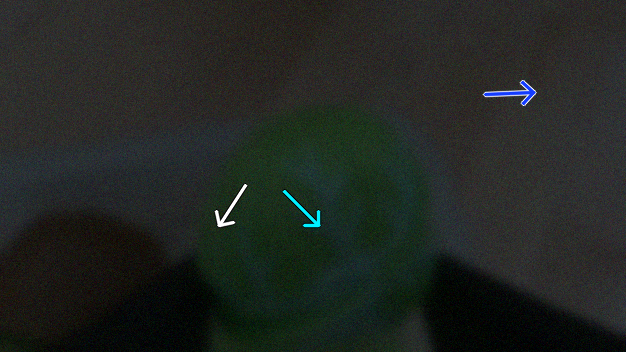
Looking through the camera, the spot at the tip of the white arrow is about 83 mm away.
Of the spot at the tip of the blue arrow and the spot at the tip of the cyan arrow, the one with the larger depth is the spot at the tip of the blue arrow.
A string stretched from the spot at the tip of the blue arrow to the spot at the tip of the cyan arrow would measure 207 mm.
